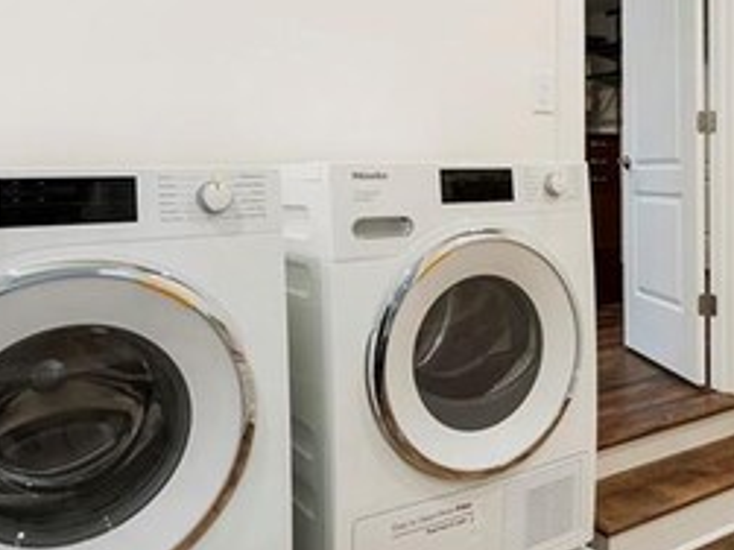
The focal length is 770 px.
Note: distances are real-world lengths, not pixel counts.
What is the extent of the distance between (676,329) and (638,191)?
61cm

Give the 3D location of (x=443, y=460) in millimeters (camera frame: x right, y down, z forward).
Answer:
(150, 323, 1423)

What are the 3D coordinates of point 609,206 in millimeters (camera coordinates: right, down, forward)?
(1636, -457, 4916)

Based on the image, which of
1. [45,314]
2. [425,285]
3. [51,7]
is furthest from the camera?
[51,7]

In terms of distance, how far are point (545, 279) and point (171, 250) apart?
69cm

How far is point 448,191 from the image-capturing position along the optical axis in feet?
4.60

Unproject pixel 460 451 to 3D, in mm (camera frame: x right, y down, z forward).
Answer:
(185, 317, 1454)

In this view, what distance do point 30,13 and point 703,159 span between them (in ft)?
6.79

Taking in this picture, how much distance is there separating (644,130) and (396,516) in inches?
84.5

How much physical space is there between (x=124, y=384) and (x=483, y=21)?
1312mm

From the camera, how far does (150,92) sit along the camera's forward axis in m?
1.74

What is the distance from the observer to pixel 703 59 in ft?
8.26

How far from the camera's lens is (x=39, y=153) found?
5.49 feet

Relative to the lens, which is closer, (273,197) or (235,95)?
(273,197)

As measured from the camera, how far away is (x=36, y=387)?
1.28 m

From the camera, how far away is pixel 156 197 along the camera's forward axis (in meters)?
1.20

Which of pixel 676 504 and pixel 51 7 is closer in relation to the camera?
pixel 51 7

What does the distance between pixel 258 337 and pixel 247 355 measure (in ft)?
0.10

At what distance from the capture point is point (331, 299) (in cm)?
134

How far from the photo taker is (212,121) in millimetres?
1793

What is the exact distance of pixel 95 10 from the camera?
66.1 inches

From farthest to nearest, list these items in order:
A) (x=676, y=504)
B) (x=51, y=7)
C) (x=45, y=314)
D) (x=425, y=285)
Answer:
(x=676, y=504)
(x=51, y=7)
(x=425, y=285)
(x=45, y=314)

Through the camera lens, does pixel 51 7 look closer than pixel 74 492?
No
